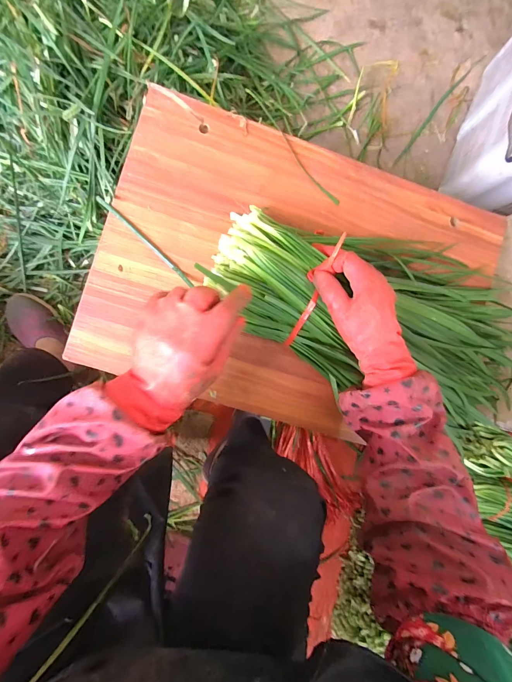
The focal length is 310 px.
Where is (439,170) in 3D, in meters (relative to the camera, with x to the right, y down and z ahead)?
(0.445, -0.415, 0.749)

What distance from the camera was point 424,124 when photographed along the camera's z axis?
74.4 centimetres

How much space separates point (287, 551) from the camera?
0.263 m

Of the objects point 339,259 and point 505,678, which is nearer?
point 505,678

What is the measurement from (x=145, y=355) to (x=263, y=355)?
19.8 cm

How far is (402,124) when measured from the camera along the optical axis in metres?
0.740

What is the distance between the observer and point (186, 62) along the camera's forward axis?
1.785 ft

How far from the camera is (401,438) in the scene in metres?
0.285

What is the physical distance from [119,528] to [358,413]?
0.391m

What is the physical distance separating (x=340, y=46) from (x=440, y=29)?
25.4 centimetres

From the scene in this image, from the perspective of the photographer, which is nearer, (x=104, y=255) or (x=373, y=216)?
(x=104, y=255)

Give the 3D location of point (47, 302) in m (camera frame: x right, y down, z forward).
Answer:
(-0.449, -0.082, 0.664)

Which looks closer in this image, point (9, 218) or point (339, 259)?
point (339, 259)

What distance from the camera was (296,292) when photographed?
1.126 feet

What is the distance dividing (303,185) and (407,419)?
332 mm

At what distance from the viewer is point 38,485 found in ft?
0.746

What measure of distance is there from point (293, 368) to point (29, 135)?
59.4 centimetres

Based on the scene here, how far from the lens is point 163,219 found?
415 mm

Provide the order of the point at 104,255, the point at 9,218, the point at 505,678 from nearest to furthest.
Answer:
the point at 505,678
the point at 104,255
the point at 9,218

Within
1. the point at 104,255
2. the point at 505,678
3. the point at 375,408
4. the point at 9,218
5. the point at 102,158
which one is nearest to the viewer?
the point at 505,678

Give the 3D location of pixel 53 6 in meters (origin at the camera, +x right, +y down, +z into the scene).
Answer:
(-0.307, -0.507, 0.467)

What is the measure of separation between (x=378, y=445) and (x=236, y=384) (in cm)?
19.0

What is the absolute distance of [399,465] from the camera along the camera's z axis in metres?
0.289
